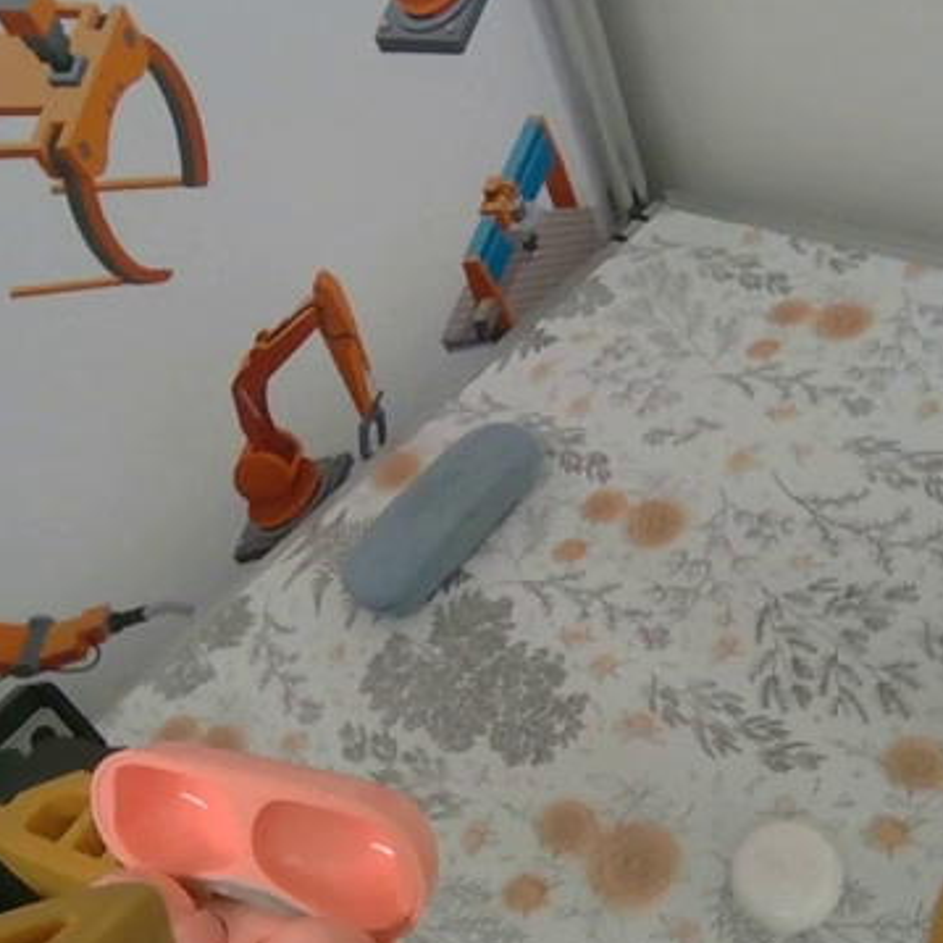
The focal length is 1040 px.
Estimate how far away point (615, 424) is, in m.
0.715
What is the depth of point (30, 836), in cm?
18.7
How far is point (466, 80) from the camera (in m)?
0.791
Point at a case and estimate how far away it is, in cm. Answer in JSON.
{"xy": [337, 847], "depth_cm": 14.8}
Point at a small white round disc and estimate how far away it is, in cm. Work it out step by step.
Pixel: (786, 868)
Edges: (747, 836), (827, 916)
Span in pixels = sqrt((827 - 747)^2 + (916 - 836)^2) = 113 px
Actual span ≈ 4.8 cm
Distance from the camera = focal length * actual span / span in pixels = 1040 * 4.8 / 113 = 44.2 cm
